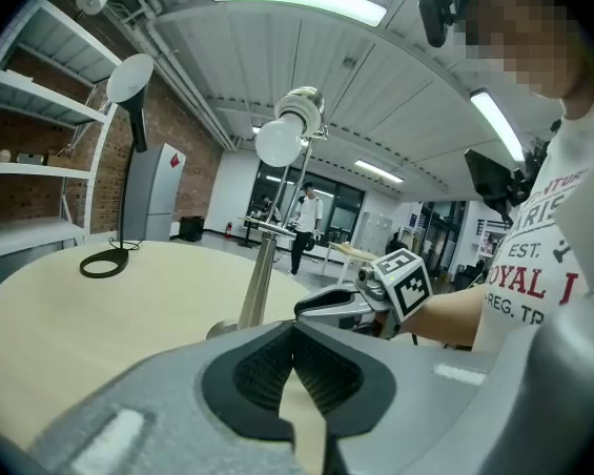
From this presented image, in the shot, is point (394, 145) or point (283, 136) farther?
point (394, 145)

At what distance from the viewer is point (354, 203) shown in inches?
182.37

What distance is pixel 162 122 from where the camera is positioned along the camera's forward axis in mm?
1524

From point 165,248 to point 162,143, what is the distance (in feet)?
7.512

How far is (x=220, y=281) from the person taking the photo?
0.494 metres

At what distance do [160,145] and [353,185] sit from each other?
14.869ft

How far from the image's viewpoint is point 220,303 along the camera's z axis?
1.236ft

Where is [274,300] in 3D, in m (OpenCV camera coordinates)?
(-0.070, 0.201, 0.481)

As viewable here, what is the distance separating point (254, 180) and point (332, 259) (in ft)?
10.364

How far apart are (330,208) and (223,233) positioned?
3.135 meters

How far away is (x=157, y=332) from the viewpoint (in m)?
0.203

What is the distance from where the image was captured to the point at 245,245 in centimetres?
376.8

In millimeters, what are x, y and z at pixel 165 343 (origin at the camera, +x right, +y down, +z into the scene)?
(-231, 186, 193)

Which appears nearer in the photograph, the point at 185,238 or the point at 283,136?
the point at 283,136

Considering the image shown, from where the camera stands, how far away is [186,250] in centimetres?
65.3

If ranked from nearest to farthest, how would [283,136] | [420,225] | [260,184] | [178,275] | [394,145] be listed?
[283,136] → [178,275] → [394,145] → [260,184] → [420,225]

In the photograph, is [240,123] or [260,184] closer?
[240,123]

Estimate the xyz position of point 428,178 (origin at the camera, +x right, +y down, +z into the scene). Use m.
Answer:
(2.809, -1.296, 2.783)

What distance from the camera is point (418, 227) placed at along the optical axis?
17.008 feet

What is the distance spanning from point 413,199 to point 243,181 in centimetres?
487.7

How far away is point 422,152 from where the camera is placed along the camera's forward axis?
7.279 ft

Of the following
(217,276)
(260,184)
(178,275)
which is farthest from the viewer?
(260,184)

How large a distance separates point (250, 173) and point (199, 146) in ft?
5.034
